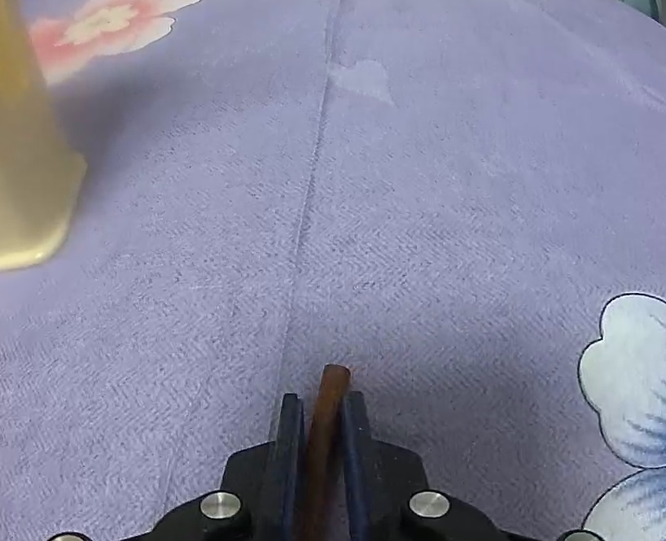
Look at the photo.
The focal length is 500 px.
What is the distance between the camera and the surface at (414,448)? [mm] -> 124 millimetres.
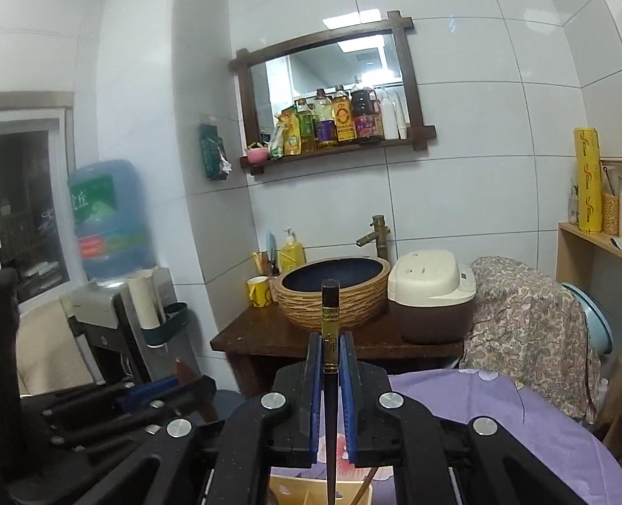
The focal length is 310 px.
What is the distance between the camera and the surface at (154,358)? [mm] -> 896 millimetres.
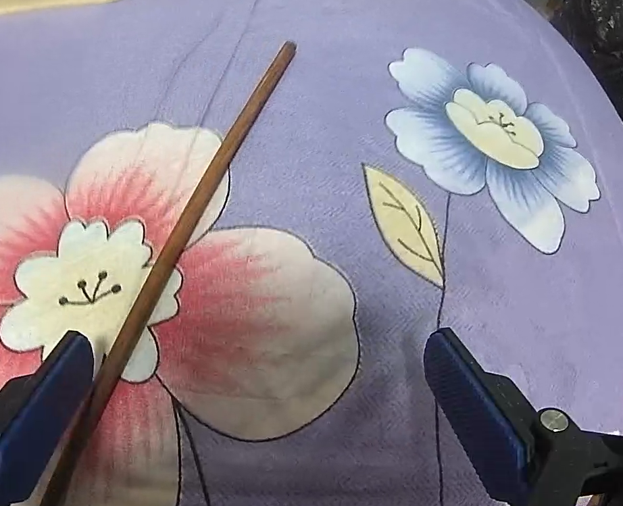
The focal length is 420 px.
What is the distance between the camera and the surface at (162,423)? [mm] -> 111 millimetres.
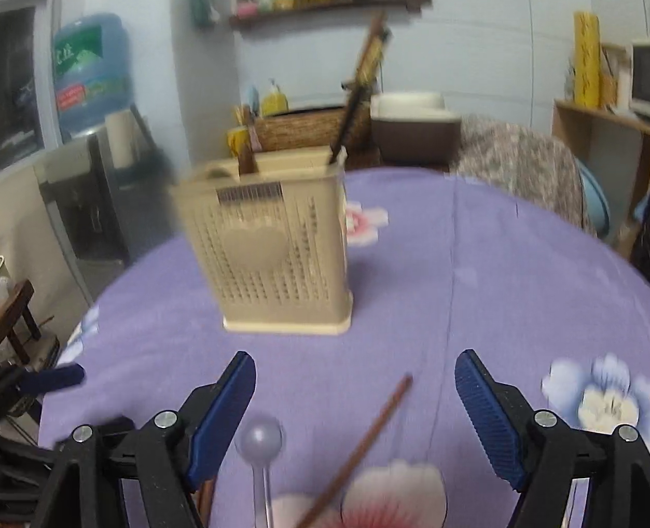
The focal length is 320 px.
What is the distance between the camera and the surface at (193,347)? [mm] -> 301 millimetres.
